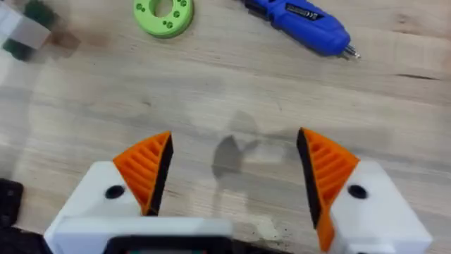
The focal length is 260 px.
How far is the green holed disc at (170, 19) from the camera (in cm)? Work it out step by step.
Actual size ~ 8.3 cm
Edges: (136, 19), (191, 19)
Apparent size = 191 - 136 = 55 px
Depth = focal length * actual size / apparent size = 260 * 8.3 / 55 = 39.2 cm
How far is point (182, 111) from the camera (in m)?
0.397
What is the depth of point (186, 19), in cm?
38.8
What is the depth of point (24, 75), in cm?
42.9
